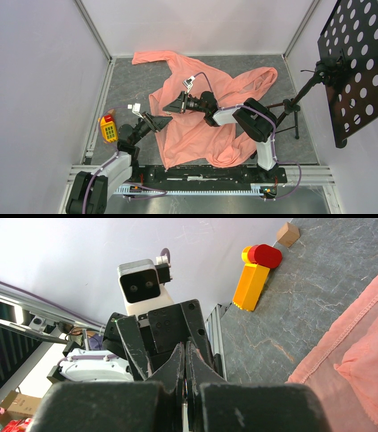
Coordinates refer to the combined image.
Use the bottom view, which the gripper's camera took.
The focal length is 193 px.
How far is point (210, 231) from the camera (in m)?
0.524
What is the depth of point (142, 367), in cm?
18.1
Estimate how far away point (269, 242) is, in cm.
52.6
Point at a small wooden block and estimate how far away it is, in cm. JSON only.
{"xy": [287, 234], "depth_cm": 37.1}
